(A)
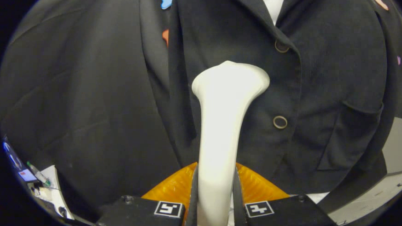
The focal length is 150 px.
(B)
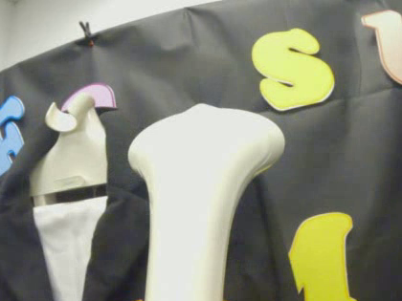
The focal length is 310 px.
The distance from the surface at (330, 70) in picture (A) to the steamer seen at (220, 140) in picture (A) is 7.0in.
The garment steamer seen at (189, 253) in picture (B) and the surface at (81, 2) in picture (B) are 54.0in apart.
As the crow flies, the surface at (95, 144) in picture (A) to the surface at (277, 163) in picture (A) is 34.4in.
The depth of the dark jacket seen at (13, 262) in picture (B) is 11.7in.
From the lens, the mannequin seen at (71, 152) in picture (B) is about 14.0in away.
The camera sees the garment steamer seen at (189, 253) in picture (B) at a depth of 4.6in.
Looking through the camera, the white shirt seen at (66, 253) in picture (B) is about 12.0in away.
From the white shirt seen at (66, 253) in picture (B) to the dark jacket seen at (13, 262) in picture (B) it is 3.0in.
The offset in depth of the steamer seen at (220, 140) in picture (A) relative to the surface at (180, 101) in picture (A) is -7.8in.
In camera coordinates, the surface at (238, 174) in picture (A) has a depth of 4.5in.
